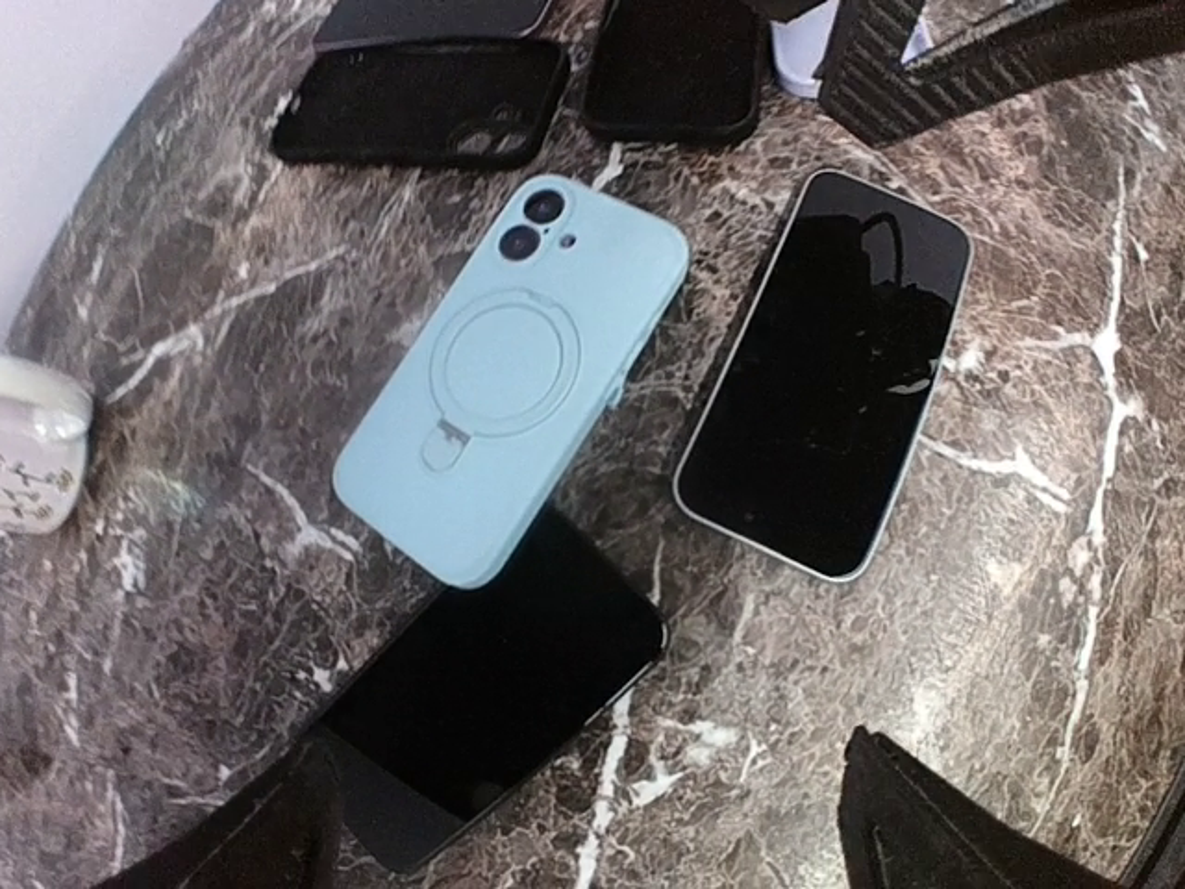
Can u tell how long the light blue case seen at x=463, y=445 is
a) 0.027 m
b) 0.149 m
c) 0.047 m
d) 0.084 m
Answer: b) 0.149 m
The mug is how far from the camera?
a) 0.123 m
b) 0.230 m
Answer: b) 0.230 m
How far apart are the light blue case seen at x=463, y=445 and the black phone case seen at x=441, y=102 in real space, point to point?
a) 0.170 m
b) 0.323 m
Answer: a) 0.170 m
